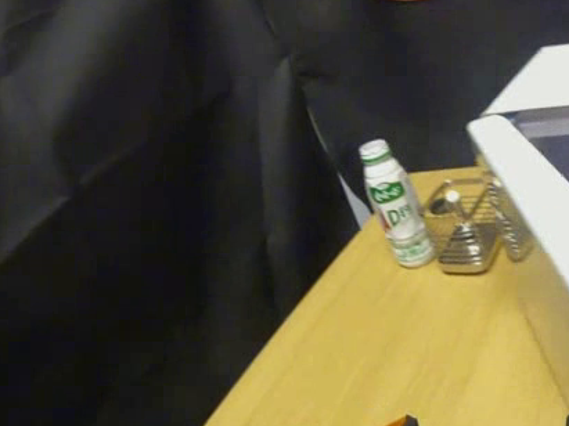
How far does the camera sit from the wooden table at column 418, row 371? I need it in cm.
43.3

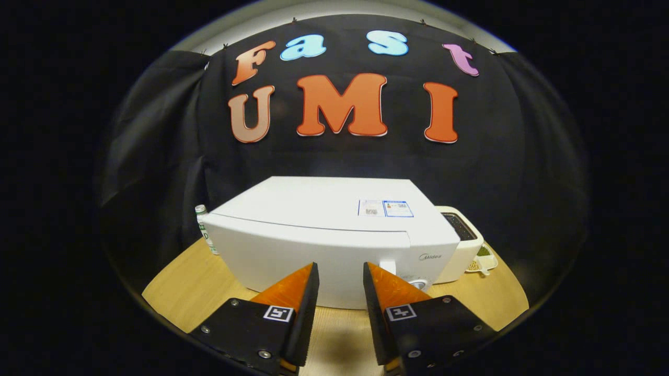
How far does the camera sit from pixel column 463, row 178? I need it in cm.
56.9

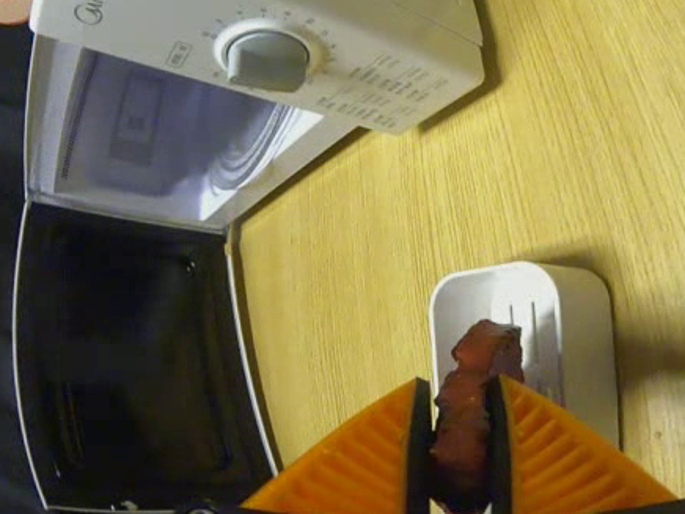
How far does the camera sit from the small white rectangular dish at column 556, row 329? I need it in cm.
17.5

